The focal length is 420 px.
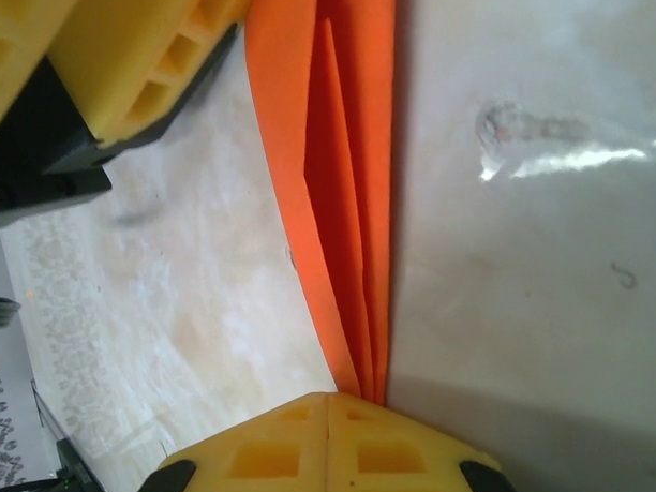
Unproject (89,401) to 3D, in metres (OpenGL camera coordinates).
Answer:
(-0.175, -0.114, -0.304)

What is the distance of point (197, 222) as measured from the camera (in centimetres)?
12.8

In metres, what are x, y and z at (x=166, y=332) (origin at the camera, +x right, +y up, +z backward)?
(-0.063, -0.034, -0.165)

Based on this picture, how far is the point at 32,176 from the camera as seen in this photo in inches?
3.46

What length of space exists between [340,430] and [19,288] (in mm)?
556

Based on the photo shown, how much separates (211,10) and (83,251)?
7.89 inches

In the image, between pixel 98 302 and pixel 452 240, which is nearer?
pixel 452 240

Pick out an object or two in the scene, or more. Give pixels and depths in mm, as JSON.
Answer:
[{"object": "folded orange sheet", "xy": [344, 154], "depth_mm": 75}]

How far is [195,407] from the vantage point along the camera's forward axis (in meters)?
0.156

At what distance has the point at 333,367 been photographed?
3.51 inches

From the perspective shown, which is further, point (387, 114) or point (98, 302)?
point (98, 302)

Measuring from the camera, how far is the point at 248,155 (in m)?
0.103

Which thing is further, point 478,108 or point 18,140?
point 18,140

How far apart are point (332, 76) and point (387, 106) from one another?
0.012 meters

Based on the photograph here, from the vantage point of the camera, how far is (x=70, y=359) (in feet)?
1.085

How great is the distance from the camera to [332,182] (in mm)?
78

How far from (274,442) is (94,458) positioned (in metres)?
0.347

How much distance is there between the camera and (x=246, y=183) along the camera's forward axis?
10.6 centimetres
